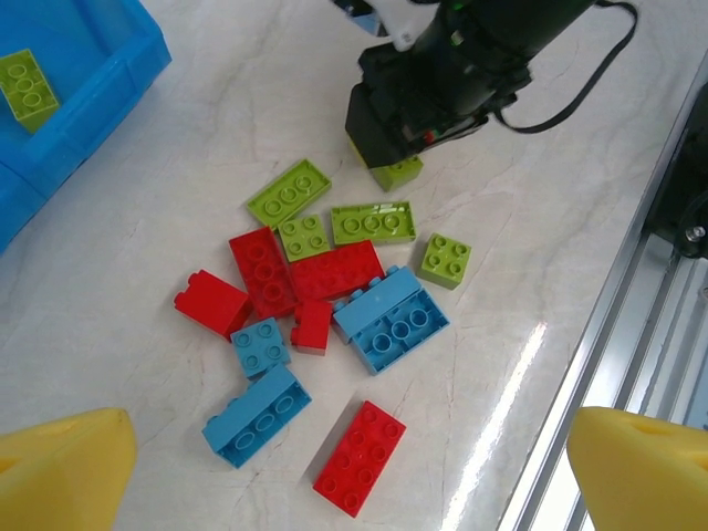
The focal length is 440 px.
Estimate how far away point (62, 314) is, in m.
0.307
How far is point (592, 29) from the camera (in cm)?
45.0
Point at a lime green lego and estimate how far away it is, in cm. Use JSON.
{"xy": [303, 183], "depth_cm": 35.0}
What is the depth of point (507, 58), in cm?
22.6
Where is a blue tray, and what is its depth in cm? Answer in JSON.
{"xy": [100, 50], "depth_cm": 37.6}
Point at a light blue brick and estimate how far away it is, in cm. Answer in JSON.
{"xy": [273, 398], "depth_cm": 26.6}
